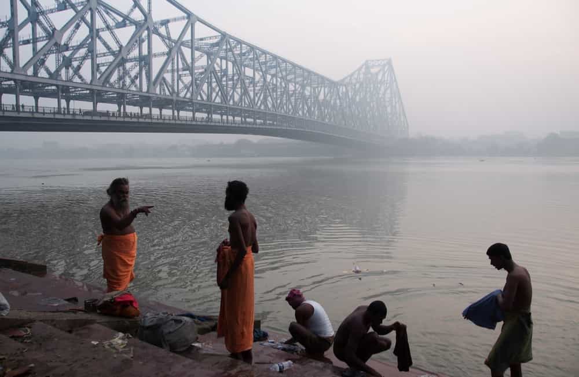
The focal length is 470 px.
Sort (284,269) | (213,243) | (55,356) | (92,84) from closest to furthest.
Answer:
(55,356) < (284,269) < (213,243) < (92,84)

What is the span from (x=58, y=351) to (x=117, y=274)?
4.49 ft

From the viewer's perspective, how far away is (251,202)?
17062mm

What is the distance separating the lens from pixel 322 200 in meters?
17.7

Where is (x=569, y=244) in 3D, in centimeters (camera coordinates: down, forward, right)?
(119, 996, 597)

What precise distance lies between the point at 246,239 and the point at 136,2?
41610 mm

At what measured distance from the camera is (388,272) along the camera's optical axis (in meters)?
7.44

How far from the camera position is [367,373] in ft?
11.2

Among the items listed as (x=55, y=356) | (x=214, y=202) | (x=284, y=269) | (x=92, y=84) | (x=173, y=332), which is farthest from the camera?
(x=92, y=84)

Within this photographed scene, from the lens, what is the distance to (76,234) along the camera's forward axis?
1069 cm

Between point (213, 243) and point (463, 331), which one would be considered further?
point (213, 243)

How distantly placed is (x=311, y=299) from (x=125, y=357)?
3.46 m

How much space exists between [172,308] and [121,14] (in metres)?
38.3

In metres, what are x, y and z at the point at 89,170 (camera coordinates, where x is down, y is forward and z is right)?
(-1.86, 47.69, -20.43)

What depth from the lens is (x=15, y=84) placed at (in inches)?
1021

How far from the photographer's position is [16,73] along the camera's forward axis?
84.6 feet

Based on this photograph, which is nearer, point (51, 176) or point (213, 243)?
point (213, 243)

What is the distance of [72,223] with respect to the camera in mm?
12242

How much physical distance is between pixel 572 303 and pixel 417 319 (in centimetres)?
227

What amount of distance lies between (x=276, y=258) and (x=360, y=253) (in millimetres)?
1667

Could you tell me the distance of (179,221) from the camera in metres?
12.6

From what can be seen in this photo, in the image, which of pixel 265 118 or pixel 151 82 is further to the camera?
pixel 265 118

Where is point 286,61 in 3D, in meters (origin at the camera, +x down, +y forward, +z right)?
(-19.88, 73.06, -0.50)
